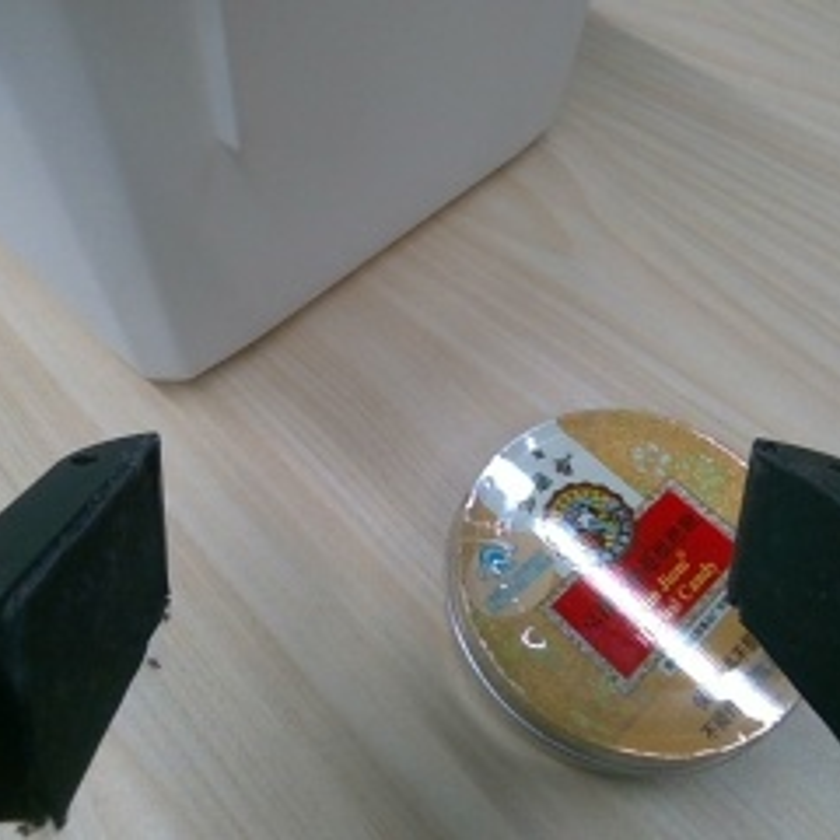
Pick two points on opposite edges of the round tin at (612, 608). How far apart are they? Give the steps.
Physical span ≈ 6.9 cm
Edges: (568, 414), (650, 772)
Span in the image = √((650 − 568)² + (772 − 414)²) = 367 px
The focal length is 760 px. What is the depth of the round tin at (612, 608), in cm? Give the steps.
Depth = focal length × physical span ÷ span in the image = 760 × 6.9 ÷ 367 = 14.3 cm
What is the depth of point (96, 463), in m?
0.087
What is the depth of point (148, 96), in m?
0.121
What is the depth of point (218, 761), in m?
0.147
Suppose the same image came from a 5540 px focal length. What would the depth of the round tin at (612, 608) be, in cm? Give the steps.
Depth = focal length × physical span ÷ span in the image = 5540 × 6.9 ÷ 367 = 104.2 cm
